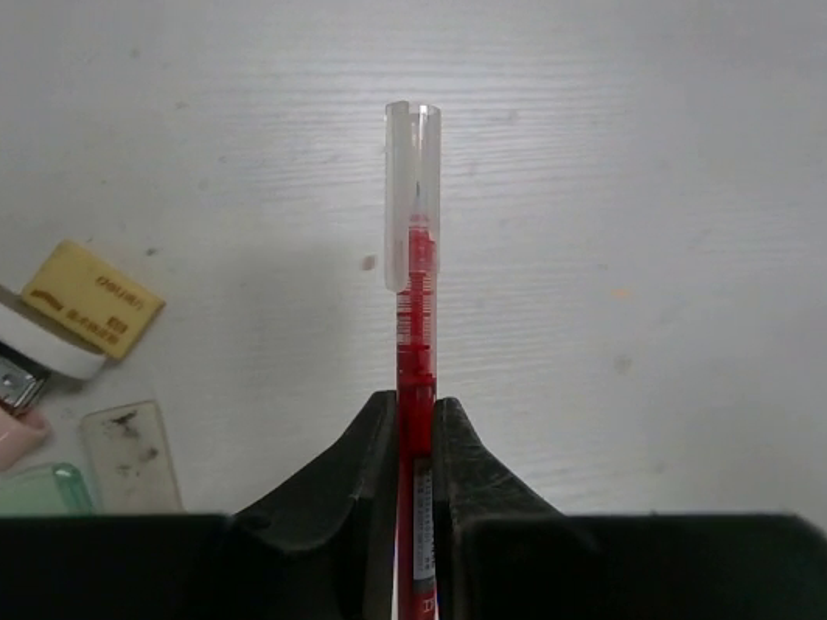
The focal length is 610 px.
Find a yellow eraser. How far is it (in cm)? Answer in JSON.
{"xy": [75, 289], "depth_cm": 17.6}
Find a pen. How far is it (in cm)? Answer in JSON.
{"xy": [411, 123], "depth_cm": 13.9}
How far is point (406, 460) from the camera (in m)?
0.135
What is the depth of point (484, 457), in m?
0.101
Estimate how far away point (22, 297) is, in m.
0.172
